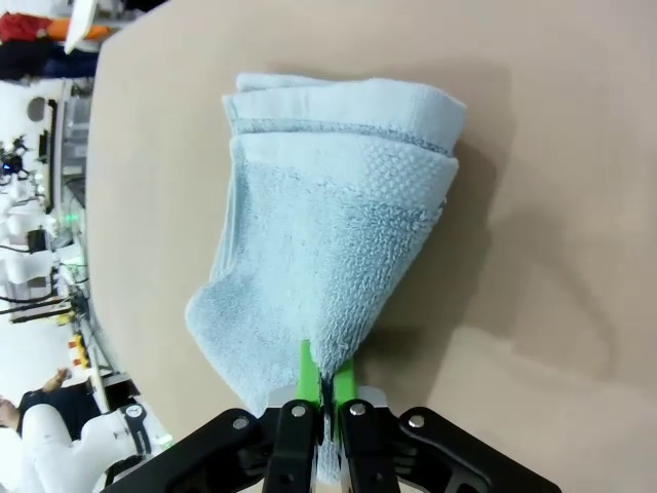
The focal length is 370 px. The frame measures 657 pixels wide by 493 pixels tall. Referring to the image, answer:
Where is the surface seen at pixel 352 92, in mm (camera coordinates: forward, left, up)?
(141, -9, 65)

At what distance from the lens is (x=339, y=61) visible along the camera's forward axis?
185 mm

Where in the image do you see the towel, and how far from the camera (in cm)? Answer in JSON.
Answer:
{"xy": [329, 236], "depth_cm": 15.5}

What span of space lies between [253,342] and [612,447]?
196 mm

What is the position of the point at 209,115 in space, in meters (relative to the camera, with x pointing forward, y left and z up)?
(0.281, 0.099, 0.114)

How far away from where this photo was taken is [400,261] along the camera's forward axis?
0.142 meters

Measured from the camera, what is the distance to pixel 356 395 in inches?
4.68

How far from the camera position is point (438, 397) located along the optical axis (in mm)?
175

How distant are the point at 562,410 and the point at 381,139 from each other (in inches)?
5.45

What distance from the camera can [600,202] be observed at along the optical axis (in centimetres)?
11.3

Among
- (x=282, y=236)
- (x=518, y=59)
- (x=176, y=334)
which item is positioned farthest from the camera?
(x=176, y=334)

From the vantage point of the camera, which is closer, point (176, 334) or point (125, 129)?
point (176, 334)

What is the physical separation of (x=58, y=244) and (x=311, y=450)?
90.66 inches

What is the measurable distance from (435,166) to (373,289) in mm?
53

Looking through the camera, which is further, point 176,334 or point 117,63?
point 117,63

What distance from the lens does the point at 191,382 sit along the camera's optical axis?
0.387 m

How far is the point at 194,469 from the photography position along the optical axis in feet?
0.287

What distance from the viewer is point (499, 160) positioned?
139mm
